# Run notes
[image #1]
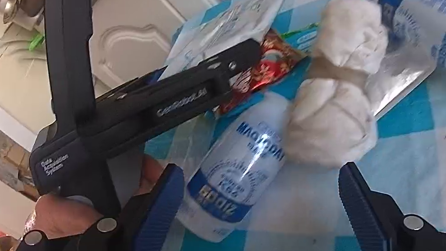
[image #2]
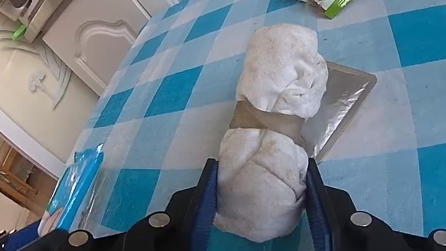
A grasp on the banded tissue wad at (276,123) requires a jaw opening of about 3.5 cm.
